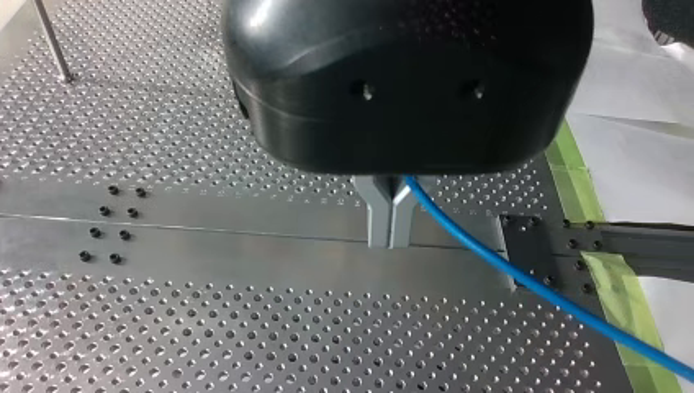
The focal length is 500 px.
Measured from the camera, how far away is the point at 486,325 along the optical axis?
19.81 inches

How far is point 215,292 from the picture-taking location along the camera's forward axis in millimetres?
497

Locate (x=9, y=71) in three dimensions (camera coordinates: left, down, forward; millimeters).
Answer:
(470, -192, 679)

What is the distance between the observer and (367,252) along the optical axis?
1.789ft

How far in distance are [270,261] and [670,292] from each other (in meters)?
0.43

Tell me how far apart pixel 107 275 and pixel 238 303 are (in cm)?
13.4

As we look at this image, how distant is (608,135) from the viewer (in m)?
0.72

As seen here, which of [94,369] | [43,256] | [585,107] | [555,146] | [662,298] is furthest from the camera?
[585,107]

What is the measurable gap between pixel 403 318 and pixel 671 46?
2.719 feet

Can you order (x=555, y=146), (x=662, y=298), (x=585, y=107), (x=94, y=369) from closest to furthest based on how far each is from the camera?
1. (x=94, y=369)
2. (x=662, y=298)
3. (x=555, y=146)
4. (x=585, y=107)

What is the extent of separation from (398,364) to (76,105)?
0.52m

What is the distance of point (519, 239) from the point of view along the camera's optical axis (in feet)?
1.88

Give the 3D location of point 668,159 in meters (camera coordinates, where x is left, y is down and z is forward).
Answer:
(-0.443, -0.074, 0.700)

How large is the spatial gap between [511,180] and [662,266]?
0.646ft

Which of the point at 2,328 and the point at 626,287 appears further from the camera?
the point at 626,287

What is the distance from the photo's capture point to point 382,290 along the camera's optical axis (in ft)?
1.70

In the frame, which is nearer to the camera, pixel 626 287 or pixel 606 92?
pixel 626 287

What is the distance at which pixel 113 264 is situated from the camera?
506 mm

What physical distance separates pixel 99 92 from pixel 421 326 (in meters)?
0.52

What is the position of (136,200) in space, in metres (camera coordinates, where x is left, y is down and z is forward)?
(0.242, -0.013, 0.560)

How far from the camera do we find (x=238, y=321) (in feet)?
1.57

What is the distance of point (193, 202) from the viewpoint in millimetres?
566
